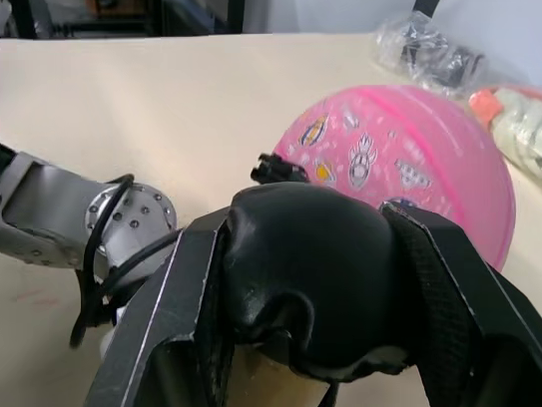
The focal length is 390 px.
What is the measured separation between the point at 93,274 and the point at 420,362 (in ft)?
0.718

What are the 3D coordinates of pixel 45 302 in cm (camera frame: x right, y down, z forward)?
(-16.9, 7.4, 29.2)

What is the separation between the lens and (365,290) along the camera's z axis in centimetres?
6.8

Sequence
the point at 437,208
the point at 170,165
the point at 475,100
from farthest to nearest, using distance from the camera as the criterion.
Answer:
the point at 475,100, the point at 170,165, the point at 437,208

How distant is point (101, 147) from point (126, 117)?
73 mm

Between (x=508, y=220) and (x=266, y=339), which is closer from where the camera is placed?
(x=266, y=339)

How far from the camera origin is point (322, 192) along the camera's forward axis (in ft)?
0.274

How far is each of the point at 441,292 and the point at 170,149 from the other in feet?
1.421

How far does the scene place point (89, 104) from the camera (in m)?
0.522

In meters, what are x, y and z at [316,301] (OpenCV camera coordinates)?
(0.008, 0.016, 0.065)

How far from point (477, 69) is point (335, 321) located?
0.749 m

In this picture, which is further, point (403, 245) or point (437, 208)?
point (437, 208)

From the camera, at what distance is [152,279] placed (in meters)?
0.067

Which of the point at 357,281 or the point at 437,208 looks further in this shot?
the point at 437,208

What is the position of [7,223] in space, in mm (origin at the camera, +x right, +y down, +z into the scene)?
(-155, 12, 228)

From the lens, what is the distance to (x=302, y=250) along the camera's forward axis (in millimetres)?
69

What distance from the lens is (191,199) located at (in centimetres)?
40.2

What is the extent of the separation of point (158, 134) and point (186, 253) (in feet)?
1.456

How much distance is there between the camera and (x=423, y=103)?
0.783ft

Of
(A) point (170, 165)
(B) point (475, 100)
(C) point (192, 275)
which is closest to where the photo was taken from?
(C) point (192, 275)

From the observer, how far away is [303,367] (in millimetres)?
64

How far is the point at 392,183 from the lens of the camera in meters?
0.215
